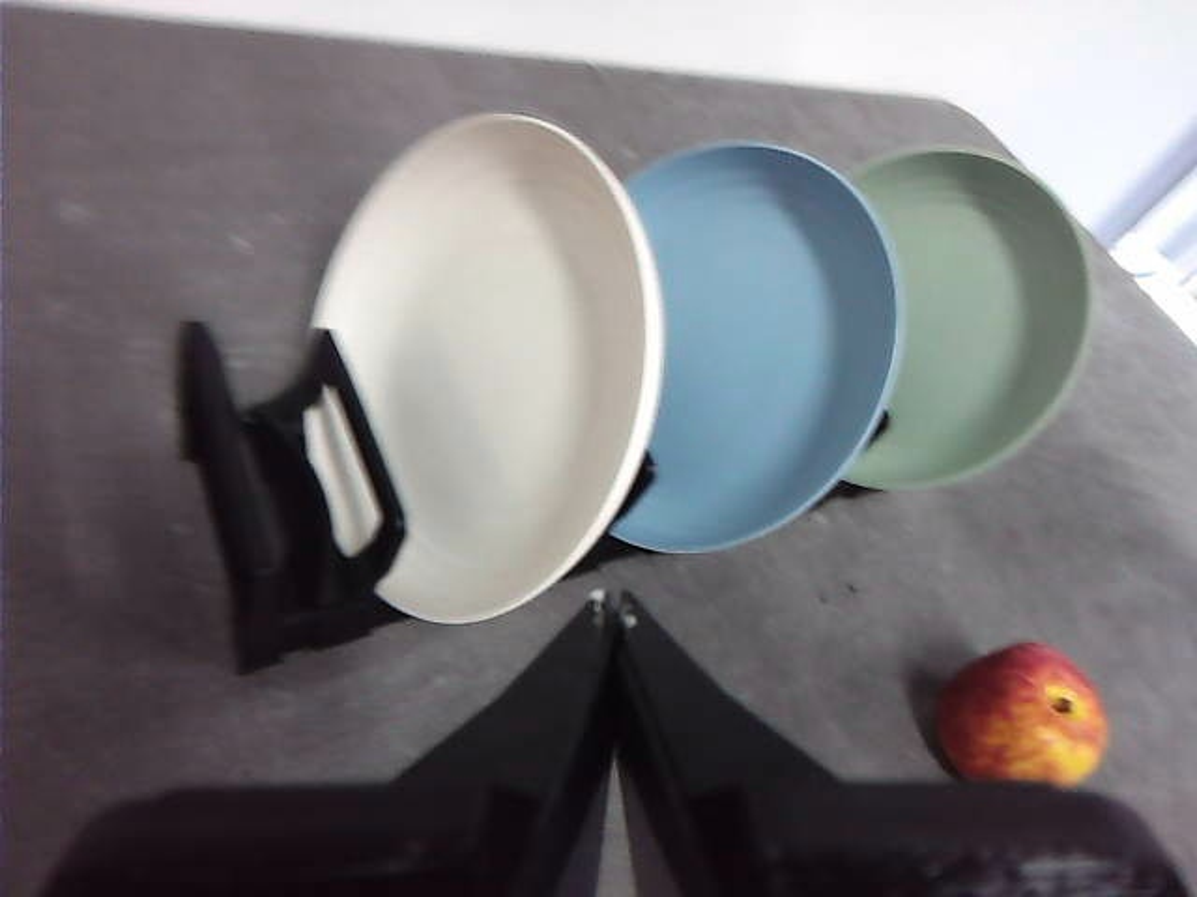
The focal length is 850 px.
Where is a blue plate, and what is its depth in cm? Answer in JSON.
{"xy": [778, 281], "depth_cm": 40.9}
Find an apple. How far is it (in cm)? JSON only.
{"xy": [1020, 714], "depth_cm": 39.8}
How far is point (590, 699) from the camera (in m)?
0.10
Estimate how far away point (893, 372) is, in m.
0.35
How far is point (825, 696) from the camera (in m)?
0.44
